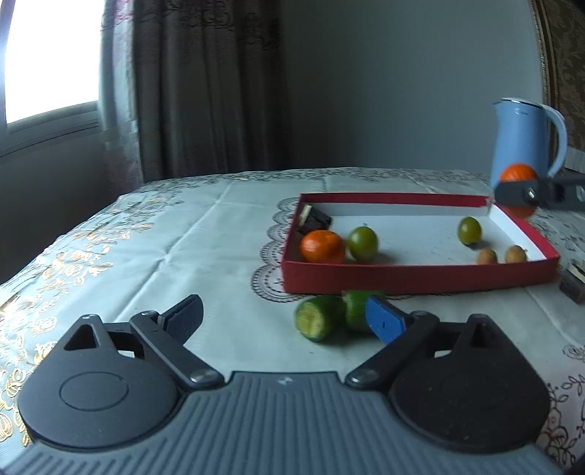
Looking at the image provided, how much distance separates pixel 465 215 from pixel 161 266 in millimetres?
433

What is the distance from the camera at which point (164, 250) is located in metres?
0.326

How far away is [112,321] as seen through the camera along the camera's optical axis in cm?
20.5

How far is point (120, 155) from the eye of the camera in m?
0.693

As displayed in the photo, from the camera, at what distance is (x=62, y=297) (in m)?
0.231

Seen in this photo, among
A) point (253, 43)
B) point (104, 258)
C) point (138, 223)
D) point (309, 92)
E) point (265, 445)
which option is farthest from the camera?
point (309, 92)

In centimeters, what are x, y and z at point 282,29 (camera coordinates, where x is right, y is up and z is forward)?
(-0.9, 104.2, 111.8)

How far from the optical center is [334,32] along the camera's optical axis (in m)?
1.034

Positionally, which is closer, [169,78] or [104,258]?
[104,258]

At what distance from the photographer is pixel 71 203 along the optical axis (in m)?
0.653

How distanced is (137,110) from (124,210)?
13.42 inches

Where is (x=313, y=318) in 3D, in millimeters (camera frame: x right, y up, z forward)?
(20, -60, 183)

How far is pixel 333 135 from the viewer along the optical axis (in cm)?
125.1

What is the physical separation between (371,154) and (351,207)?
3.103ft

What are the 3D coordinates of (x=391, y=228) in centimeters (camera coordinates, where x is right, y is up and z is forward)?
(14.2, 0.4, 34.2)

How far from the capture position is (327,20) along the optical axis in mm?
1019

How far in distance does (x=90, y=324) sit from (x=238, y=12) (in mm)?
1347

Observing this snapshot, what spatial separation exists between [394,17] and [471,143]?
0.681 meters

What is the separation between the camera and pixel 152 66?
0.624 meters

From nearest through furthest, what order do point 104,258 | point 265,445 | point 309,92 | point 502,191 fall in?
point 265,445 < point 502,191 < point 104,258 < point 309,92

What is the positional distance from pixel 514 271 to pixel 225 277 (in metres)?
0.290

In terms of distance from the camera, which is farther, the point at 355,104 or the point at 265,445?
the point at 355,104

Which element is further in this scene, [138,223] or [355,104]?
[355,104]
